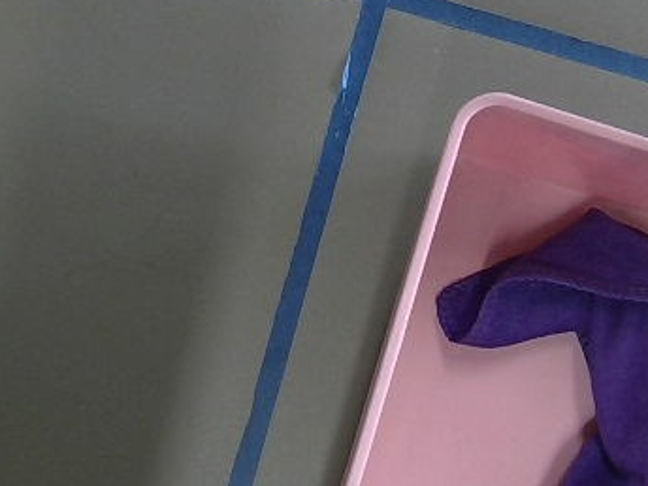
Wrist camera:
**Question:** Which one is farther, camera-wise: the spot at (485, 100) or the spot at (362, 360)?
**Answer:** The spot at (362, 360), by depth.

**Question:** Depth to the spot at (441, 353), please.
**Answer:** The spot at (441, 353) sits about 0.369 meters away.

**Question:** What depth would a depth sensor at the camera report for the spot at (136, 153)?
**Answer:** Maybe 0.372 meters.

**Question:** depth of the spot at (385, 422)
**Answer:** I'd say 0.369 meters.

**Question:** What's the camera depth reading for the spot at (138, 358)?
**Answer:** That's 0.374 meters.

**Question:** What's the distance between the spot at (441, 353) and the spot at (362, 360)?
**Answer:** About 0.034 meters, straight-line.

**Question:** The spot at (552, 176) — depth?
**Answer:** Close to 0.351 meters.

